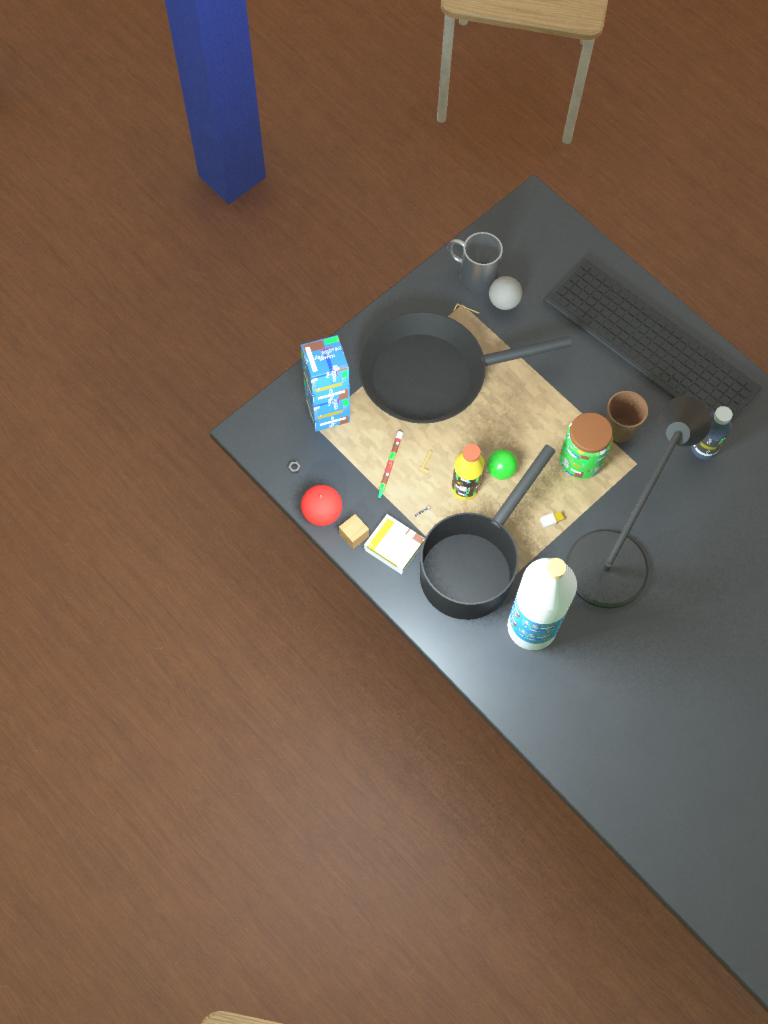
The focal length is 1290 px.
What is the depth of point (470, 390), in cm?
245.6
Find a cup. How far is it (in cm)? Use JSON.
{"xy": [626, 414], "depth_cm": 243.4}
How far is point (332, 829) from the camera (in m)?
3.08
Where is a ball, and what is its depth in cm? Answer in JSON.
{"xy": [502, 464], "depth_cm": 235.5}
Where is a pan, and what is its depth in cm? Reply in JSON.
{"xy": [431, 366], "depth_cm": 248.6}
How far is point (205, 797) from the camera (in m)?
3.11
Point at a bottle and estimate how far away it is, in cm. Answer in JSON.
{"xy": [715, 434], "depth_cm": 233.1}
